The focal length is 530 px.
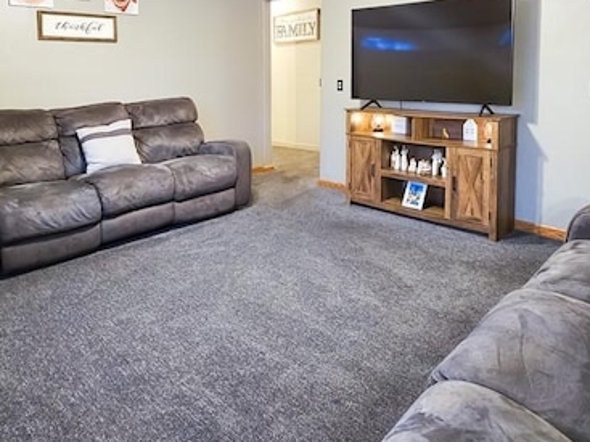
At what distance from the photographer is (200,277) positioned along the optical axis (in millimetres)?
3357

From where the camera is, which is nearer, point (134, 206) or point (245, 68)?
point (134, 206)

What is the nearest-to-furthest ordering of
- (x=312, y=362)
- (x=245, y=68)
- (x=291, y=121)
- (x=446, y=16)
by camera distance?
(x=312, y=362) → (x=446, y=16) → (x=245, y=68) → (x=291, y=121)

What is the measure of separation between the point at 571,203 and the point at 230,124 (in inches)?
145

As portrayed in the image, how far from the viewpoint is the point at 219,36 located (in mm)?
5826

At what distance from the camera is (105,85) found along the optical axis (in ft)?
16.4

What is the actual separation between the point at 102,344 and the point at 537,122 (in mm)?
3382

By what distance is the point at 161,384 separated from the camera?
223 centimetres

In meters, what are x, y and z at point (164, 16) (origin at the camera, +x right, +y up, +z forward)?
(-1.33, 2.09, 5.32)

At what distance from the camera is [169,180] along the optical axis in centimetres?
413

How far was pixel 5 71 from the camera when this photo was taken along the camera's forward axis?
171 inches

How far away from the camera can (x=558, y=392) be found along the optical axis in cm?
127

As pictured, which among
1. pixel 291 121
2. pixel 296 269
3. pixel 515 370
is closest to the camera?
pixel 515 370

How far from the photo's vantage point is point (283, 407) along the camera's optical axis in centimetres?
207

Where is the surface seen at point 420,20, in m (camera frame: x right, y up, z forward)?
(1.04, 1.67, 4.31)

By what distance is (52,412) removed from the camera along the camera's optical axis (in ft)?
6.76

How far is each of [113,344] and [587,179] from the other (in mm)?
3337

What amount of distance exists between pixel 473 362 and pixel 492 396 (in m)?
0.15

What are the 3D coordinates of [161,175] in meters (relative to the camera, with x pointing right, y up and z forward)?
(-1.02, 0.35, 4.09)

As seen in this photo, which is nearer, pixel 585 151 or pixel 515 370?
pixel 515 370

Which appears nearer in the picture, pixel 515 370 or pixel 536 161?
pixel 515 370

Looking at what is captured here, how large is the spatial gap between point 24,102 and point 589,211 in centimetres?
430

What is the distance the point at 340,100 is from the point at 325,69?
1.29 ft
